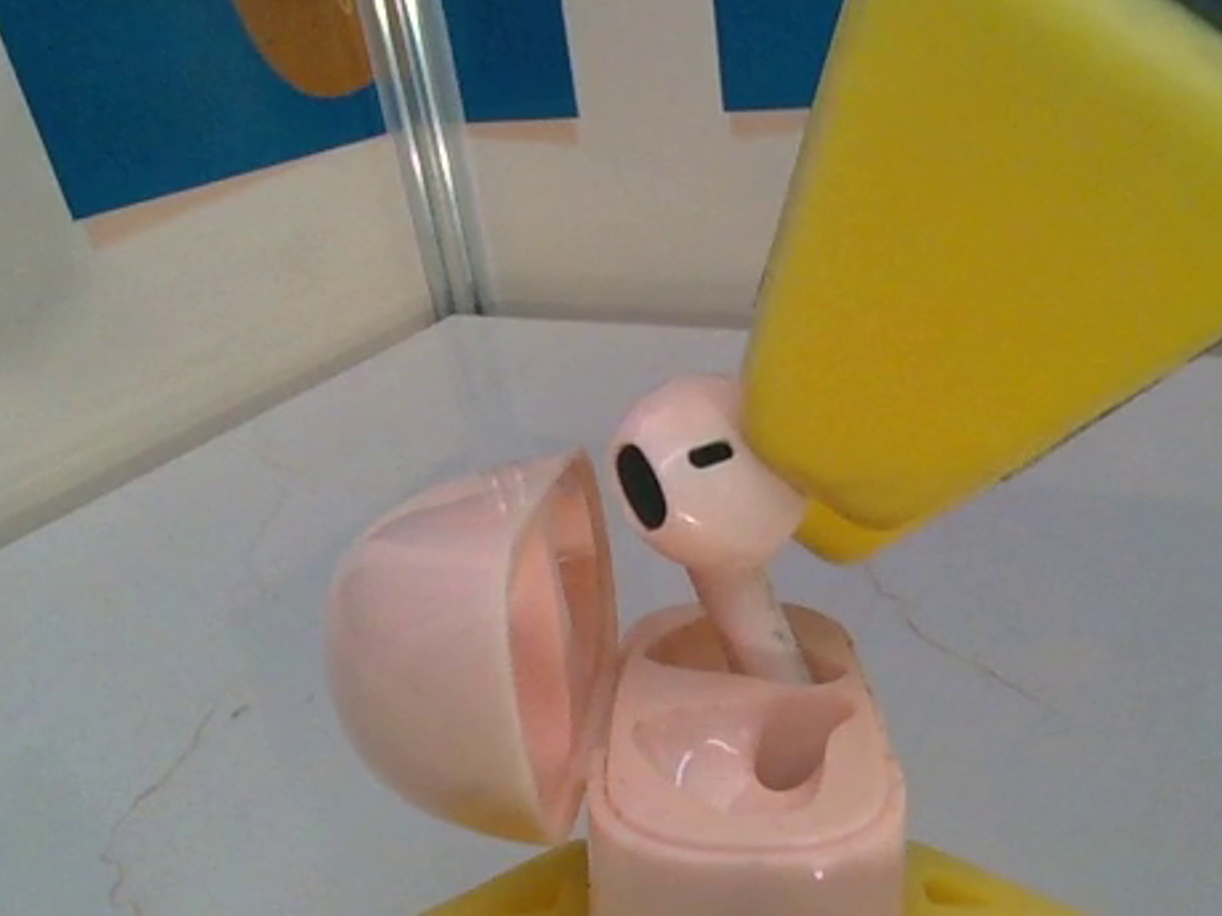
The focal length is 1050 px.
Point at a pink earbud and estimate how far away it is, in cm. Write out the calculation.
Position in the image: (693, 475)
Edge pixels: (654, 393), (805, 671)
Size in pixels = sqrt((805 - 654)^2 + (671 - 393)^2) = 316 px
Physical size ≈ 2.4 cm
Distance from the camera = focal length * physical size / size in pixels = 1050 * 2.4 / 316 = 8.0 cm
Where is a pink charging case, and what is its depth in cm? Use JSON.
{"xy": [746, 880], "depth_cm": 6.3}
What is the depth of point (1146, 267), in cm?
5.8
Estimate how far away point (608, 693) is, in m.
0.081
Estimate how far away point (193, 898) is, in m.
0.289
